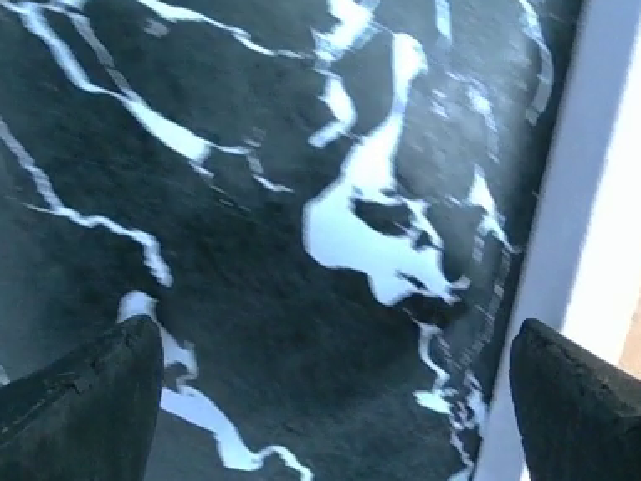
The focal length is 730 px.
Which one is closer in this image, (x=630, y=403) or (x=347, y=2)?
(x=630, y=403)

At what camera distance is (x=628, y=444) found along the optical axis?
0.284 feet

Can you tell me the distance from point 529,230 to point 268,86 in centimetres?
6.6

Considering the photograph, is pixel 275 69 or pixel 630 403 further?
pixel 275 69

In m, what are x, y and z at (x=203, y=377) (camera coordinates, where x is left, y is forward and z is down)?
(0.025, 0.158, 0.030)

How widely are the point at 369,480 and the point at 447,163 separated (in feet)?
0.27

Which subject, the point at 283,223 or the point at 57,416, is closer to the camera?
the point at 57,416

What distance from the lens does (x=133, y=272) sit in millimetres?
146

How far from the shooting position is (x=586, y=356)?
0.383ft

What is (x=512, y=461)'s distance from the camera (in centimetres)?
16.7

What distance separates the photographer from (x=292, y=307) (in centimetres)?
15.5

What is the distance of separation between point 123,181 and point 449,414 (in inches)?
3.68

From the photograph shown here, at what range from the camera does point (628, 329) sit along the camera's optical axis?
17.3cm

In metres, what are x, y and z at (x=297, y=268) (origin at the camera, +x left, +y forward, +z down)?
(0.005, 0.152, 0.006)

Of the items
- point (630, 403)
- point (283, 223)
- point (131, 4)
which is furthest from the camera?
point (283, 223)

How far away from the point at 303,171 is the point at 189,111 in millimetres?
25

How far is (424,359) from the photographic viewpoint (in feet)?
0.55

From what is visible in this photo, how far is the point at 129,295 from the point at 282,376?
1.49 inches

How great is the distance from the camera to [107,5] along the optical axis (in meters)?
0.13

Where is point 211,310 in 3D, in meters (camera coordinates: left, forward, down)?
(0.023, 0.152, 0.015)

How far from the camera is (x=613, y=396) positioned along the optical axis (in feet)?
0.32

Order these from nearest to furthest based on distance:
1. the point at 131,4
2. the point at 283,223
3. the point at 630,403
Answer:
the point at 630,403, the point at 131,4, the point at 283,223

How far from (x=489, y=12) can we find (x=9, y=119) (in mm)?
92
